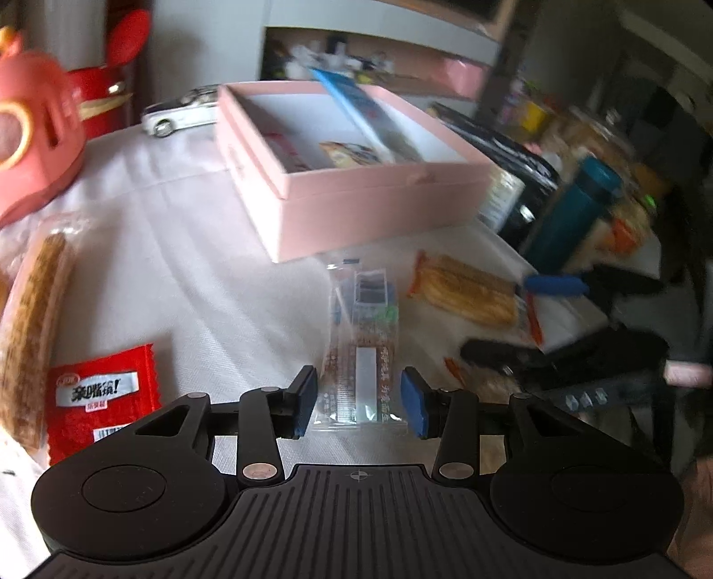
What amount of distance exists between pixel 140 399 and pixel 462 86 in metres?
2.556

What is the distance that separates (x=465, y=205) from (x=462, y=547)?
10.86 inches

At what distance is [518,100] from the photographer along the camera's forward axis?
97.84 inches

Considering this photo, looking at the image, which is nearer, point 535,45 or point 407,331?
point 407,331

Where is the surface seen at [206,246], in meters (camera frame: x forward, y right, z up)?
(0.212, -0.103, 0.033)

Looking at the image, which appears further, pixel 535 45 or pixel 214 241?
pixel 535 45

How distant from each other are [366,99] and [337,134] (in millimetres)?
71

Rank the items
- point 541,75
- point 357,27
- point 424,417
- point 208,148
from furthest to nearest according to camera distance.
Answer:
point 541,75 → point 357,27 → point 208,148 → point 424,417

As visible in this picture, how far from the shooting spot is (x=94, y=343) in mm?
146

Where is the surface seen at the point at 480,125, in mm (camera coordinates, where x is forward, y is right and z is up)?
(434, 185, 254)

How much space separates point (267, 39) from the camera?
1.203 m

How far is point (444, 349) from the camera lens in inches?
7.85

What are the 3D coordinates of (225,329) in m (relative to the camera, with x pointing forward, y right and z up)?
(0.176, -0.073, -0.020)

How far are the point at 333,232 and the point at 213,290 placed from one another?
0.087 metres

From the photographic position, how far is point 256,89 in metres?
0.284

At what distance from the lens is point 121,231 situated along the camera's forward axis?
0.203m

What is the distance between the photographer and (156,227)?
0.212 meters

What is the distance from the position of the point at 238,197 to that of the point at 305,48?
164.4cm

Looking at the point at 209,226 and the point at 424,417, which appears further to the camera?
the point at 209,226

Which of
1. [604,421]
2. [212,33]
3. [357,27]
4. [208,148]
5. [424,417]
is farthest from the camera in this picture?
[357,27]

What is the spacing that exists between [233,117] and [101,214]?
13.5 centimetres

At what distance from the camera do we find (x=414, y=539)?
4.3 cm

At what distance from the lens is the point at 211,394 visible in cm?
15.0
